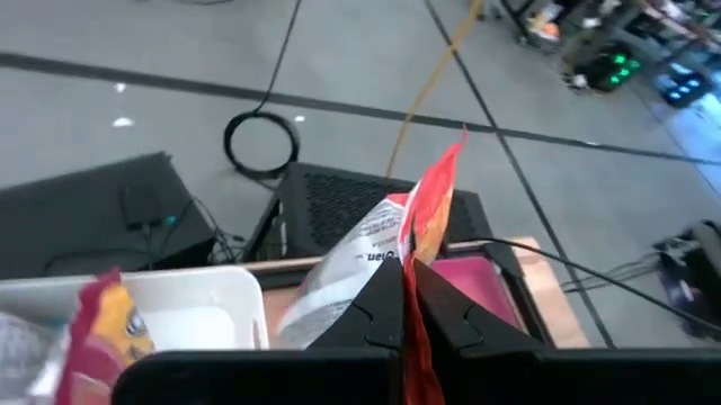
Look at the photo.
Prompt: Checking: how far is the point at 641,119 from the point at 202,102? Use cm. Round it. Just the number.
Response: 487

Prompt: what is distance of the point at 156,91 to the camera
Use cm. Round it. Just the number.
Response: 145

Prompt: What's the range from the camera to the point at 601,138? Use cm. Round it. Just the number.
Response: 347

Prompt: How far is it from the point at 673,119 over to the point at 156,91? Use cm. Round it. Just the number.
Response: 523

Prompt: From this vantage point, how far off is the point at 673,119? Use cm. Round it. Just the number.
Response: 418

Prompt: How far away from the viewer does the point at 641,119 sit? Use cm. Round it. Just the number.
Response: 428

